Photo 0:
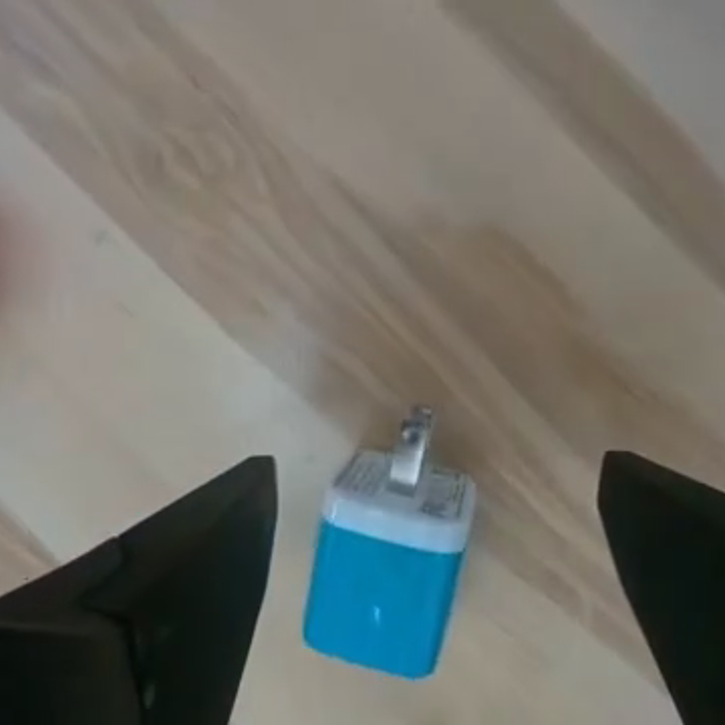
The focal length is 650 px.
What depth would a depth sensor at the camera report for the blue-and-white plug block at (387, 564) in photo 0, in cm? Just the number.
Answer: 15.2
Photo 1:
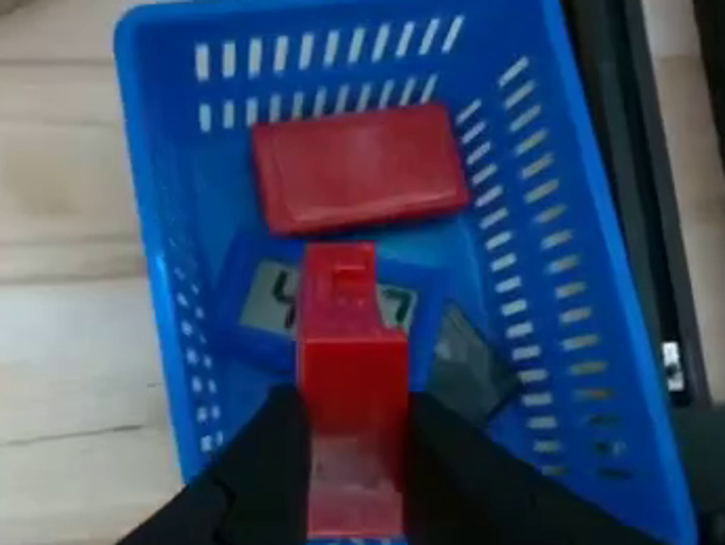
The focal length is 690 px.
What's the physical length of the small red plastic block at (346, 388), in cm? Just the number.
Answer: 4.7
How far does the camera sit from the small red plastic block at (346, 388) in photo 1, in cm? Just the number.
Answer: 9.3
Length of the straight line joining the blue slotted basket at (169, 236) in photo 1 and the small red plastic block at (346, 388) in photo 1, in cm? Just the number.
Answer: 8.8
